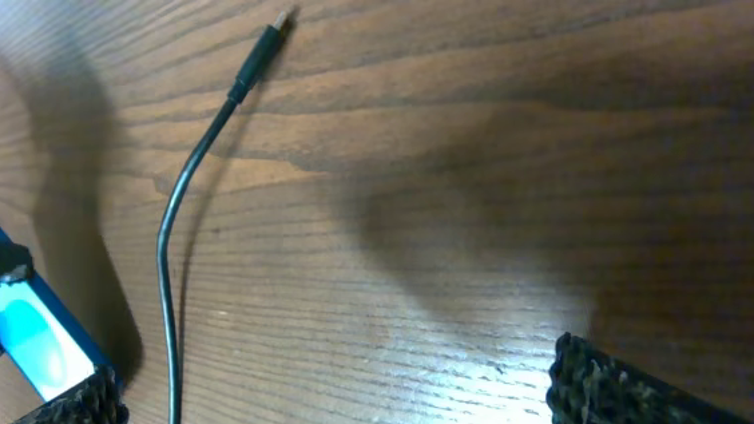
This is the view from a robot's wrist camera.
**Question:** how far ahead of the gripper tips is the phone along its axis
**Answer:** approx. 11.1cm

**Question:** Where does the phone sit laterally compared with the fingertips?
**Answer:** left: 14.4cm

